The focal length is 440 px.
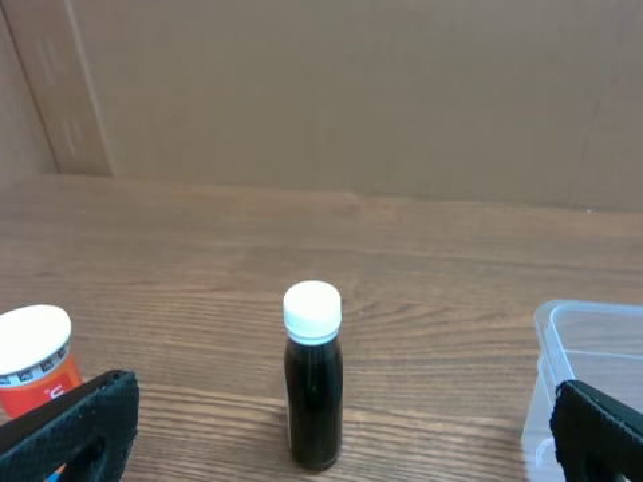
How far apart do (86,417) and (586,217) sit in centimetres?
61.7

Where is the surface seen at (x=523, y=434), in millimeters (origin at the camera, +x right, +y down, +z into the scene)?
(131, 126, 274)

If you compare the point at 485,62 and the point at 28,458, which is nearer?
the point at 28,458

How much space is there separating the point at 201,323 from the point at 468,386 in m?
0.222

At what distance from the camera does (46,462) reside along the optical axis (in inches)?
2.74

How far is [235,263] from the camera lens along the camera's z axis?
46.3 cm

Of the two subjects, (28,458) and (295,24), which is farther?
(295,24)

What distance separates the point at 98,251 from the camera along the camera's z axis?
1.599ft

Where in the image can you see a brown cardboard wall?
[356, 94]

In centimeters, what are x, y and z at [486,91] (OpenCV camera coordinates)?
(20.6, -18.6, 53.0)

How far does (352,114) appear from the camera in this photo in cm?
57.2

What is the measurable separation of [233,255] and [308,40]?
0.920 ft

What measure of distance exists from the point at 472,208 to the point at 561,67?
7.80 inches

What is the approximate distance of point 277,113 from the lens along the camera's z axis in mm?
589

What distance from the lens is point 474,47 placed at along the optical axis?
0.508m

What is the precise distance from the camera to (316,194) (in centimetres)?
61.9

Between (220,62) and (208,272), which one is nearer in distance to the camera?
(208,272)

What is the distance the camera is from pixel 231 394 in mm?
309
